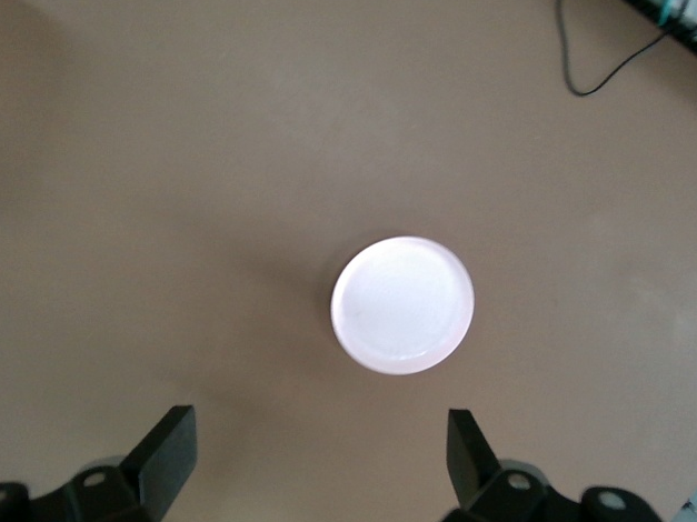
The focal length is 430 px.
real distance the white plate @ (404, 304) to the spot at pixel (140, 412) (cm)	38.5
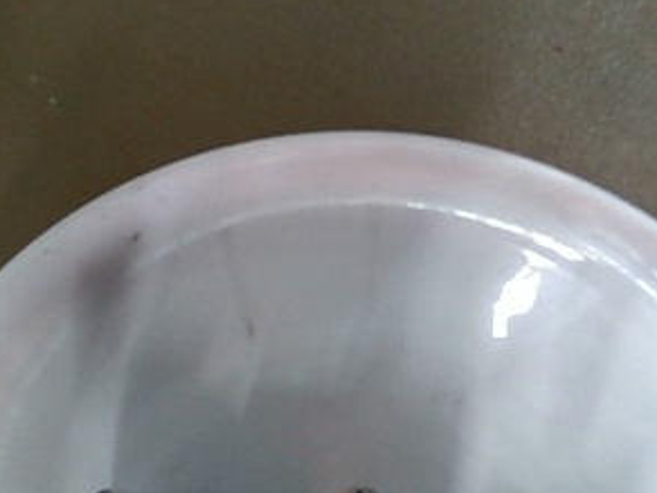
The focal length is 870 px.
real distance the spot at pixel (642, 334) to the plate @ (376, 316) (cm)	4.9
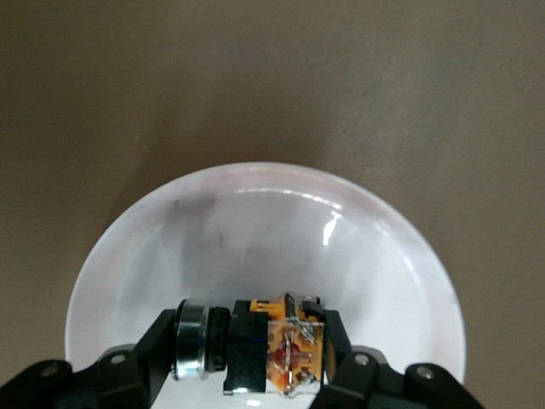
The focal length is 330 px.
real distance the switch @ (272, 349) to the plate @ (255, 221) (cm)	5.7
